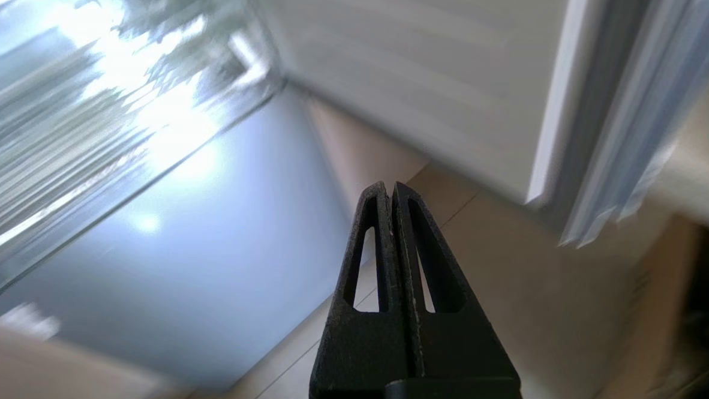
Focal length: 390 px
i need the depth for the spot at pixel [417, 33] About 29.6 centimeters.
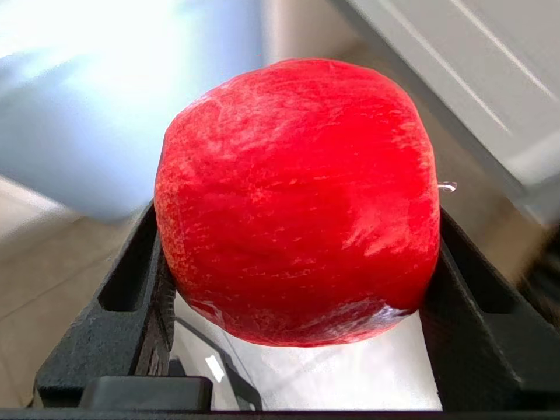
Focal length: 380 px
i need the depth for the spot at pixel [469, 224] About 113.9 centimeters.
